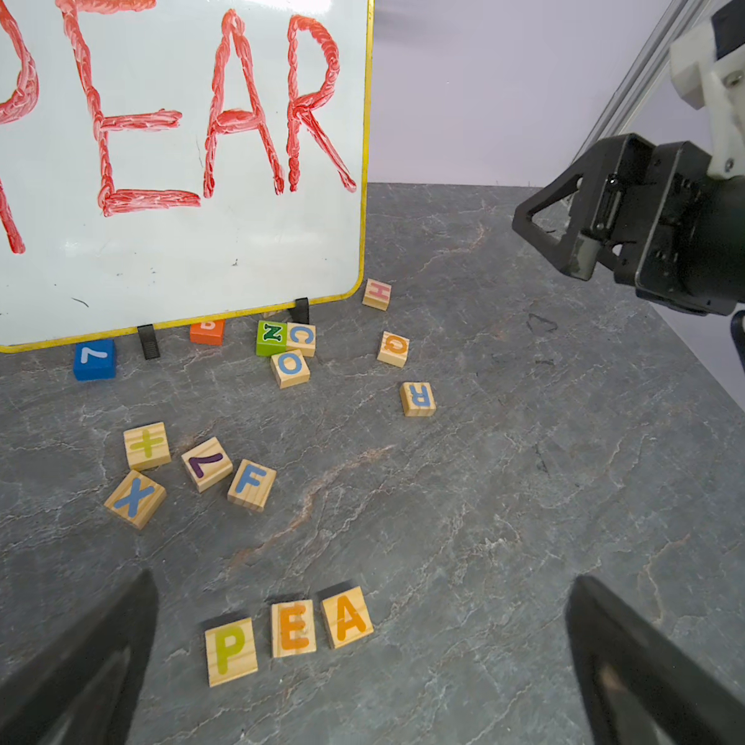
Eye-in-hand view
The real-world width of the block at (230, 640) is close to 30 mm.
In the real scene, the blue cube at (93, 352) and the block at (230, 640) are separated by 250 mm, point to point.
